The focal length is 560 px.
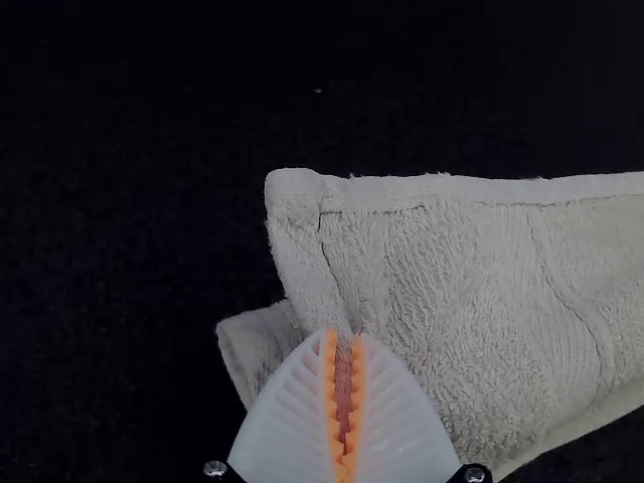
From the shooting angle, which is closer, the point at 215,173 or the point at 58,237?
the point at 58,237

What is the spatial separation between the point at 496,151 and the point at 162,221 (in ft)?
0.52

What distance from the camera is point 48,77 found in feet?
0.67

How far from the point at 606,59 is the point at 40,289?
0.37 metres

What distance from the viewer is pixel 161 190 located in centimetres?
20.0

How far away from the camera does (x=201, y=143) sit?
0.21 m

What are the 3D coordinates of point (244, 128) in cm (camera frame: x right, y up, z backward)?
(-4.4, 5.1, -22.2)

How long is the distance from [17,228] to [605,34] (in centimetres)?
40.4

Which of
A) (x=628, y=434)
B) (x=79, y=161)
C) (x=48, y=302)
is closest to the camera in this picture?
(x=48, y=302)

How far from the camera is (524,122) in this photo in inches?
10.83

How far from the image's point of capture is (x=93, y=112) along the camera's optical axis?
20.4cm

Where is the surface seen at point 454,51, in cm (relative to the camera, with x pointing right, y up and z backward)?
(5.6, 10.9, -28.2)

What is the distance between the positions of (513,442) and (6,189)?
20.5cm

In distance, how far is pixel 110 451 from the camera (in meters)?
0.16

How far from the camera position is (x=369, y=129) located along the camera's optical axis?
241mm

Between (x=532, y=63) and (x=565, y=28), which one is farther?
(x=565, y=28)

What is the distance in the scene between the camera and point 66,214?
18.4 centimetres

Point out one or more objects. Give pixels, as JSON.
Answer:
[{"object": "towel", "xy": [453, 273]}]
